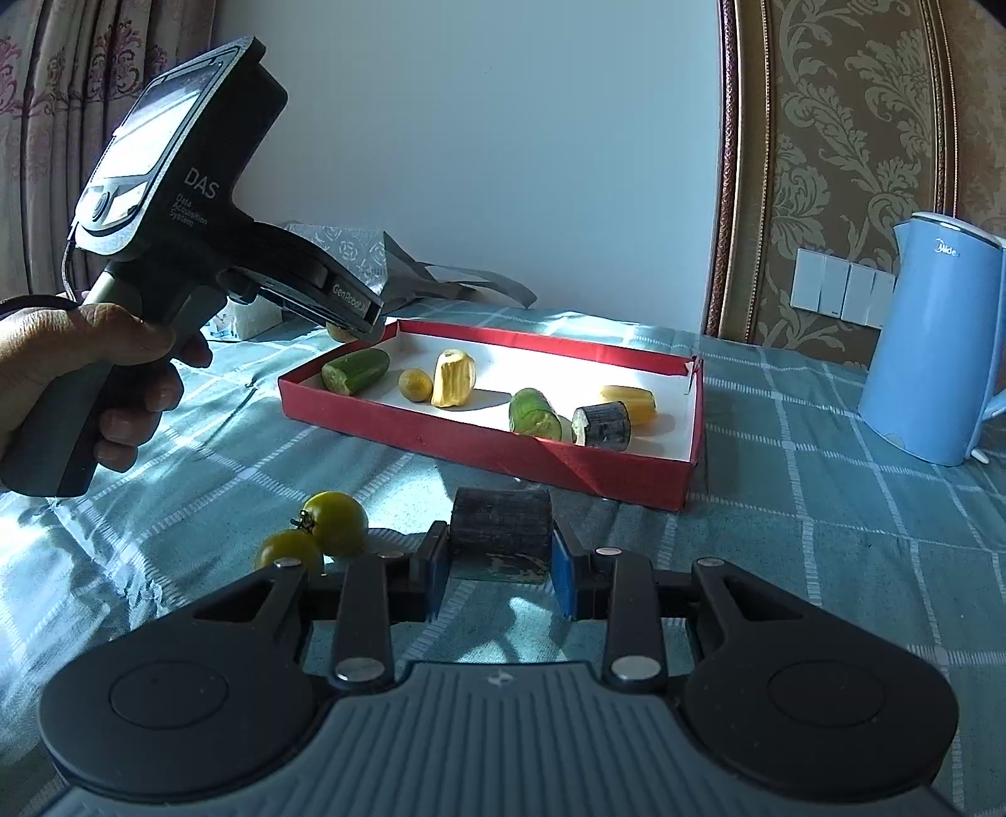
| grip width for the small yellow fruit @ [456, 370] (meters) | 0.034 |
